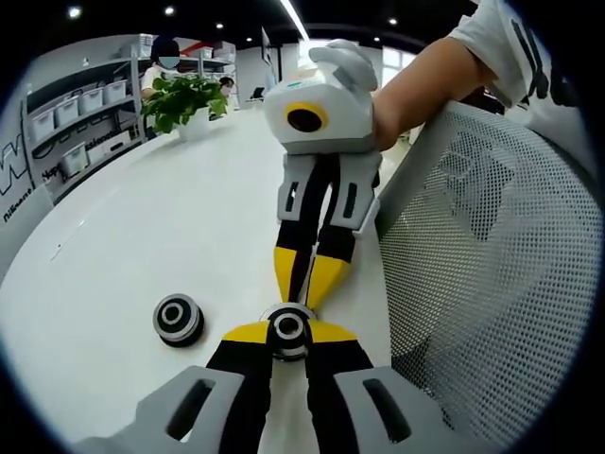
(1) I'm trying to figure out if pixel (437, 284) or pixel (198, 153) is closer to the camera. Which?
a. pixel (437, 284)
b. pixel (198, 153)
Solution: a. pixel (437, 284)
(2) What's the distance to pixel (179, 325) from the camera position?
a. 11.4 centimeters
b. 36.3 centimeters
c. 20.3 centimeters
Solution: a. 11.4 centimeters
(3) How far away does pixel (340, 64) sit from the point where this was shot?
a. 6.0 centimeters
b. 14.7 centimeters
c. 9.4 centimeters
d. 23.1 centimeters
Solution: c. 9.4 centimeters
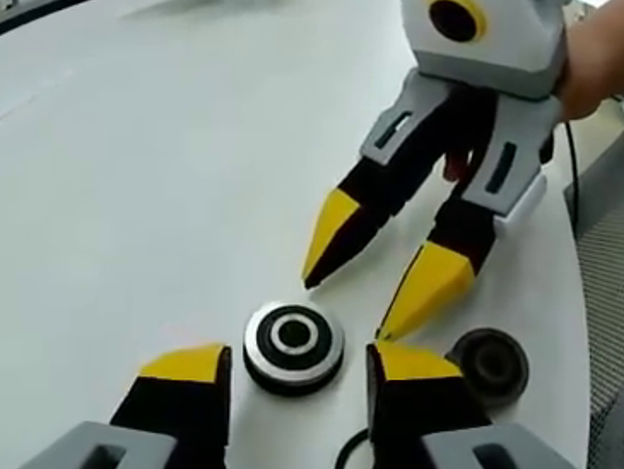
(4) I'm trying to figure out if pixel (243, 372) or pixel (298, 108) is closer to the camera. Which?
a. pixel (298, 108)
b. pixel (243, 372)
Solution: b. pixel (243, 372)
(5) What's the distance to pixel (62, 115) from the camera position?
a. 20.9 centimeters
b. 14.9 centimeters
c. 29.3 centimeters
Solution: c. 29.3 centimeters
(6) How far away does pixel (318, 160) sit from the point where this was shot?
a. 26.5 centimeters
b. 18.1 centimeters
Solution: a. 26.5 centimeters
